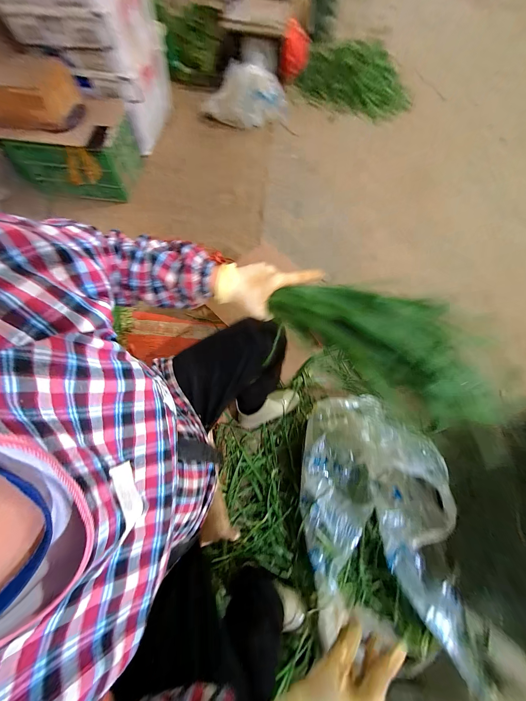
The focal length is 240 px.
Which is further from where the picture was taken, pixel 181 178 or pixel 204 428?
pixel 181 178

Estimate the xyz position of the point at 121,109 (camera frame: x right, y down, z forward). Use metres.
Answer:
(-0.665, -1.132, 1.125)

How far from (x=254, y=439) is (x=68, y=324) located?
724mm

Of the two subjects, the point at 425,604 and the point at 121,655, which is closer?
the point at 121,655

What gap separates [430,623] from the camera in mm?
531

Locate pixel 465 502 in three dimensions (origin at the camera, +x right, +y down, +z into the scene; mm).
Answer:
(562, 422, 662)

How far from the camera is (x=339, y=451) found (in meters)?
0.69

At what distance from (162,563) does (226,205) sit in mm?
1501

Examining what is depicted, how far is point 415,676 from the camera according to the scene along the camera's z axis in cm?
58.6

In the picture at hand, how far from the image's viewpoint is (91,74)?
1097 millimetres

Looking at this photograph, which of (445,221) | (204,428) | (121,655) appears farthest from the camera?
(445,221)

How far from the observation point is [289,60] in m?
1.68

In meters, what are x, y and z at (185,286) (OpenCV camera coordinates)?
(-0.109, -0.092, 0.340)

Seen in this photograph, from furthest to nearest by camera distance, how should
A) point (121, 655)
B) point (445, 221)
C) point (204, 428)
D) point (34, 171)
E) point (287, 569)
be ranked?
point (445, 221) > point (34, 171) > point (287, 569) > point (204, 428) > point (121, 655)

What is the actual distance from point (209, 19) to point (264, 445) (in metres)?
2.78

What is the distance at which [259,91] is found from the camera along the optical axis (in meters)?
1.53

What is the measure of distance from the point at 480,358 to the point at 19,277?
505 mm

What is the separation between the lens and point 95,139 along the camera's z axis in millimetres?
1048

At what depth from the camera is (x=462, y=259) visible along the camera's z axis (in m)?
1.36

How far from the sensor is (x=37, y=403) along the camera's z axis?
177 millimetres

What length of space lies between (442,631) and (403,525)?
0.660 ft

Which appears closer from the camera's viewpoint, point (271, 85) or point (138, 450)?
point (138, 450)

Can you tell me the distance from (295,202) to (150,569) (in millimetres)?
1545
